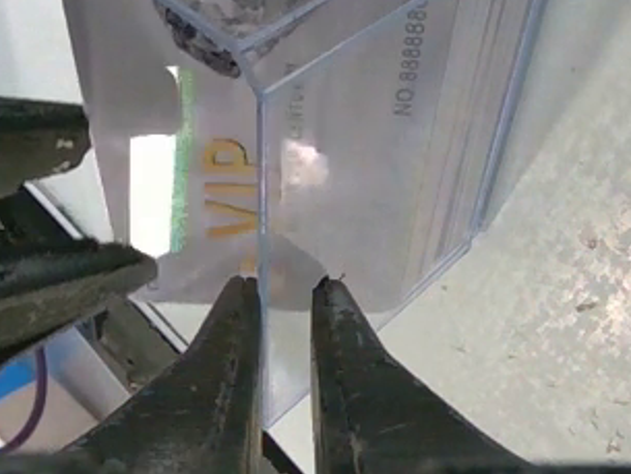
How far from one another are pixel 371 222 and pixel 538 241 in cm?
4.1

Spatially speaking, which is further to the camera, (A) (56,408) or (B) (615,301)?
(A) (56,408)

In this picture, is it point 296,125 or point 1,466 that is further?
point 296,125

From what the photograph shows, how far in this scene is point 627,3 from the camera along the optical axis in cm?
13.3

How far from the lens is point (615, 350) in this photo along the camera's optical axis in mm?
182

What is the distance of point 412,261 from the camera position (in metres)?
0.175

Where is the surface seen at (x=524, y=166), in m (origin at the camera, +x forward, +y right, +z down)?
(0.170, 0.040, -0.014)

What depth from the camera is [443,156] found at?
15.4 centimetres

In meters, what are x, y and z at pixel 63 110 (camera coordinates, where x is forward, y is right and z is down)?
(0.138, -0.040, -0.020)

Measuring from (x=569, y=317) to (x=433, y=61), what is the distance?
7.6 cm

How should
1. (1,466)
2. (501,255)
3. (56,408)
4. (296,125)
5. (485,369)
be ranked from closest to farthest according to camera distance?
(1,466) < (296,125) < (501,255) < (485,369) < (56,408)

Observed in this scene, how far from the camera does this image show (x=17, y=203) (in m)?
0.467

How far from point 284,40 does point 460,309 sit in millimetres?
113

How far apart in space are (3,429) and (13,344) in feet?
1.818

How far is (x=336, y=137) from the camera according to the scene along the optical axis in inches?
5.43

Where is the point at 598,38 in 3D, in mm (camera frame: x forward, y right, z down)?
(140, 45, -32)

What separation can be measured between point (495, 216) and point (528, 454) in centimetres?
7.5

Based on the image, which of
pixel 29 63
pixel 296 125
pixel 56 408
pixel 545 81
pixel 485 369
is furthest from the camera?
pixel 56 408

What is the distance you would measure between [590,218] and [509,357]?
5.6cm

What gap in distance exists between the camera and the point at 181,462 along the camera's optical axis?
7.5 centimetres

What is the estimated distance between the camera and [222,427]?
0.276ft

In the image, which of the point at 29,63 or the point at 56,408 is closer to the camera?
the point at 29,63

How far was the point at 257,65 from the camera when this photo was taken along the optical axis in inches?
4.60
